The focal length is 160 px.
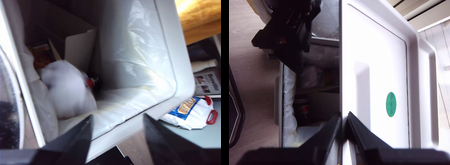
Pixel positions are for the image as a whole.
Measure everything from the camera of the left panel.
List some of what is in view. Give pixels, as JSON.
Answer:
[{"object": "crumpled paper ball", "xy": [67, 87]}]

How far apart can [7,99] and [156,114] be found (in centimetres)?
16.0

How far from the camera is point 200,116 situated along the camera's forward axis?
89.0cm

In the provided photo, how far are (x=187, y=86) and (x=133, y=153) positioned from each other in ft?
2.92

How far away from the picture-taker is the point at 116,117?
0.608ft

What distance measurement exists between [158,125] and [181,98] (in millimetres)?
138

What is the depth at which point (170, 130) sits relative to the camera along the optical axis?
0.10 m

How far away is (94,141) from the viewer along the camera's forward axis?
0.15 meters

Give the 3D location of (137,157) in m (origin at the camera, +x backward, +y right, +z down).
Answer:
(-1.018, 0.153, 0.468)

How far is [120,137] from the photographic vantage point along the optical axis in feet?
0.55

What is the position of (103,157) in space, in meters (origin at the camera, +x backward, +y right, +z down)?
(-0.741, -0.054, 0.341)

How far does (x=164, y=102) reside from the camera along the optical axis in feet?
0.72

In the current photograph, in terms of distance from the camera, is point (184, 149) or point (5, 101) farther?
point (5, 101)

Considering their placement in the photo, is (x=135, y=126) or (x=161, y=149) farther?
(x=135, y=126)

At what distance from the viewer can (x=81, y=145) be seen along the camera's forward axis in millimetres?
100

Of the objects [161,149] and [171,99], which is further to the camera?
[171,99]

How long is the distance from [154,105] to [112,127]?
7.3 cm

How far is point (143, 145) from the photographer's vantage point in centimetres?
106.4
